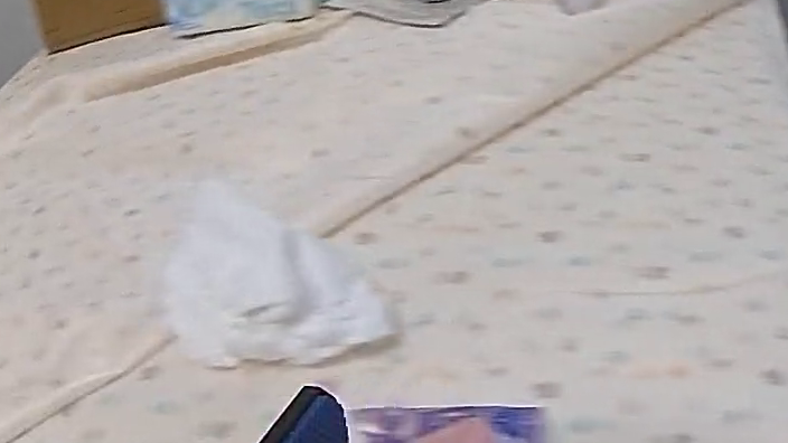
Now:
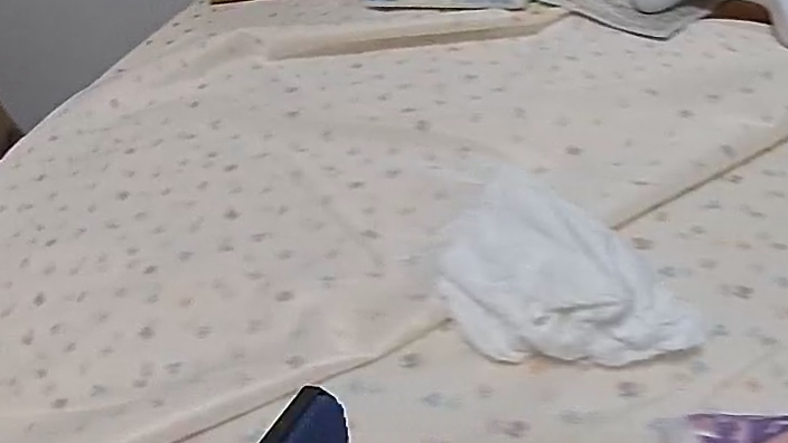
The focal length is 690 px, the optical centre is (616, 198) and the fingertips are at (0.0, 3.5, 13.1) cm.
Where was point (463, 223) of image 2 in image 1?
[180, 239]
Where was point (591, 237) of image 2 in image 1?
[269, 239]
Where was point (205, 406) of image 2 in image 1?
out of view
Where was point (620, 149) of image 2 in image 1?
[361, 145]
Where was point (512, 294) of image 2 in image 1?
[211, 303]
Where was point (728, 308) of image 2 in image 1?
[439, 295]
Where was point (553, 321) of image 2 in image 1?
[244, 325]
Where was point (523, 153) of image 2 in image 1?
[271, 162]
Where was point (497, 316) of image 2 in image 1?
[204, 324]
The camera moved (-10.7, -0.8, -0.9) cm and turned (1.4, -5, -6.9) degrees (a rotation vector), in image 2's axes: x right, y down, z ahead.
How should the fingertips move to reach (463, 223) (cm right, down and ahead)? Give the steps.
Match in image 1: (180, 239)
Lens distortion: too large to triangulate
Depth by eye ≈ 28.7 cm
Right of the camera = (x - centre x) × depth / focal length = (463 - 616) × 28.7 / 690 = -6.4 cm
Down from the camera = (y - centre y) × depth / focal length = (223 - 198) × 28.7 / 690 = 1.0 cm
Offset = (right, down, depth) - fingertips = (-6.4, 1.0, 28.7) - (0.0, 3.5, 13.1) = (-6.4, -2.5, 15.6) cm
If I closed now, would that point be between the fingertips? no
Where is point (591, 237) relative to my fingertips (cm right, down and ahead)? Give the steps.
Match in image 1: (269, 239)
Lens distortion: too large to triangulate
Depth by eye ≈ 26.7 cm
Right of the camera = (x - centre x) × depth / focal length = (591 - 616) × 26.7 / 690 = -1.0 cm
Down from the camera = (y - centre y) × depth / focal length = (237 - 198) × 26.7 / 690 = 1.5 cm
Offset = (right, down, depth) - fingertips = (-1.0, 1.5, 26.7) - (0.0, 3.5, 13.1) = (-1.0, -2.0, 13.6) cm
If I closed now, would that point be between the fingertips? no
